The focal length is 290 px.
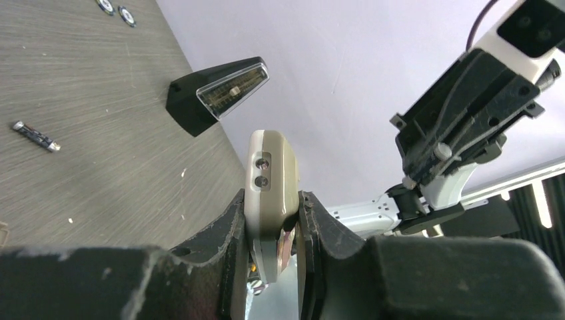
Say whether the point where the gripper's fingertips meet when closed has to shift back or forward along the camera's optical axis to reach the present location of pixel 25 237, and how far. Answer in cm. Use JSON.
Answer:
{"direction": "forward", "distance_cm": 10.0}

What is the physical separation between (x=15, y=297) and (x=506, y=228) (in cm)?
120.8

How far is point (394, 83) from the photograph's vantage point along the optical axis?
75.0 cm

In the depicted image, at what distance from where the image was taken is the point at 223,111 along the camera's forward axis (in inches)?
23.17

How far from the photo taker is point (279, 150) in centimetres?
11.9

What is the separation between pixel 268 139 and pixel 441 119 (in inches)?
6.68

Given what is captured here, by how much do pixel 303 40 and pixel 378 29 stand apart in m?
0.188

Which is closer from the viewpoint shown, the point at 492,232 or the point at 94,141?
the point at 94,141

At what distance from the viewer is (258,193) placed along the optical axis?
0.111 m

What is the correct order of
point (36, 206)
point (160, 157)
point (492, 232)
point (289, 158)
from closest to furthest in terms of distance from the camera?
point (289, 158)
point (36, 206)
point (160, 157)
point (492, 232)

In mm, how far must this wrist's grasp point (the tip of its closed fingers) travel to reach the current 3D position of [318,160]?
692

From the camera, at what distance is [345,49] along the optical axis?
0.732m

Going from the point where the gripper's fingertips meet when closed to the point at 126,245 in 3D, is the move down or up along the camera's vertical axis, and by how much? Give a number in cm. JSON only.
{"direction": "down", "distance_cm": 8.3}

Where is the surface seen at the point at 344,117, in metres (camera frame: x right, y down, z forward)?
(0.170, -0.117, 0.787)

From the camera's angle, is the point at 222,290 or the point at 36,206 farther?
the point at 36,206

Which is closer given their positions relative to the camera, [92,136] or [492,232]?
[92,136]

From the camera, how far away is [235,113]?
2.637 feet

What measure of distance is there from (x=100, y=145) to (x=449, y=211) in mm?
589

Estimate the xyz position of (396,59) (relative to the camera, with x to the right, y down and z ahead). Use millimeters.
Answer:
(291, -259, 730)

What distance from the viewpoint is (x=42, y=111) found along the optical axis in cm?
31.0

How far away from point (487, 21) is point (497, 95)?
2.046 ft

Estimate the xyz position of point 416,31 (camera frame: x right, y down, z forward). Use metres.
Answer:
(0.332, -0.320, 0.705)

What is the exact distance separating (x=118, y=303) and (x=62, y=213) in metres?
0.331

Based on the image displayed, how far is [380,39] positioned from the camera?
2.355 ft

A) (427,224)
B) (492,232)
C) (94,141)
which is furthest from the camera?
(492,232)

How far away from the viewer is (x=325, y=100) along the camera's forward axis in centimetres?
77.6

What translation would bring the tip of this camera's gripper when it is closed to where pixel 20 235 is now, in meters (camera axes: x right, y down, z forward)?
(-0.223, 0.047, 0.097)
